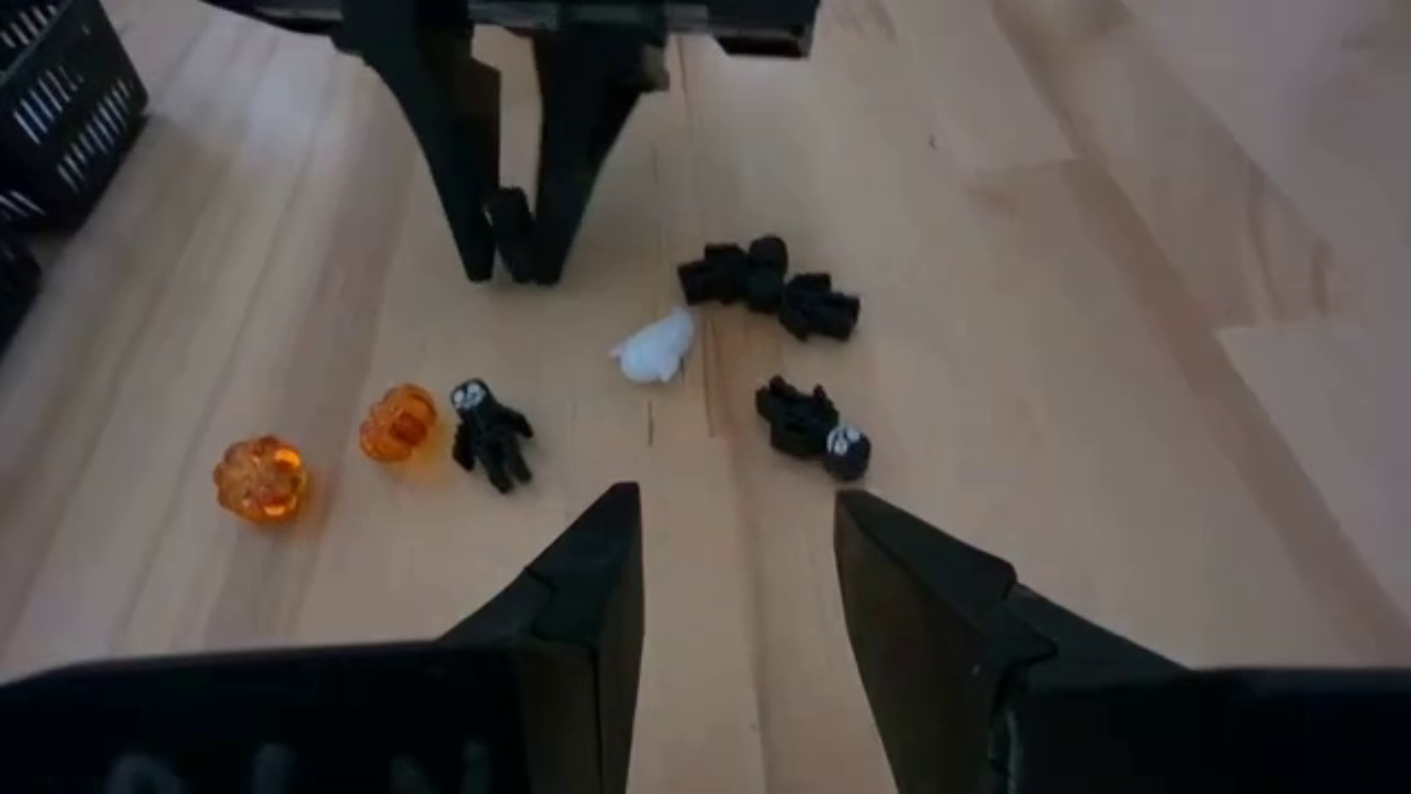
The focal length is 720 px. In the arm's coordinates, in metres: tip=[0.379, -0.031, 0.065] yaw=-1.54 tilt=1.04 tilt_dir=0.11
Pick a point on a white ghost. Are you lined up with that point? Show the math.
White ghost: pixel (649, 353)
Spot straight below the gripper: (792, 667)
Error right in the picture ≈ -0.034 m
Error up in the picture ≈ 0.081 m
Picture right, in the arm's axes = (cos(yaw), sin(yaw)) = (cos(-1.54), sin(-1.54)) = (0.031, -1.000)
Picture up, in the arm's axes = (-sin(yaw), cos(yaw)) = (1.000, 0.031)
Move = error right × picture right + error up × picture up = -0.034 × (0.031, -1.000) + 0.081 × (1.000, 0.031) = (0.080, 0.037) m
Target = tip + move = (0.379, -0.031) + (0.080, 0.037) = (0.459, 0.006) m
Distance to move = √(0.080² + 0.037²) = 0.088 m
Lined up (within 0.02 m)? 0.088 ≥ 0.02, so no
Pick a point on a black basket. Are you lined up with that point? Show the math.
Black basket: pixel (71, 87)
Spot straight below the gripper: (792, 667)
Error right in the picture ≈ -0.268 m
Error up in the picture ≈ 0.219 m
Picture right, in the arm's axes = (cos(yaw), sin(yaw)) = (cos(-1.54), sin(-1.54)) = (0.031, -1.000)
Picture up, in the arm's axes = (-sin(yaw), cos(yaw)) = (1.000, 0.031)
Move = error right × picture right + error up × picture up = -0.268 × (0.031, -1.000) + 0.219 × (1.000, 0.031) = (0.211, 0.275) m
Target = tip + move = (0.379, -0.031) + (0.211, 0.275) = (0.590, 0.244) m
Distance to move = √(0.211² + 0.275²) = 0.347 m
Lined up (within 0.02 m)? 0.347 ≥ 0.02, so no
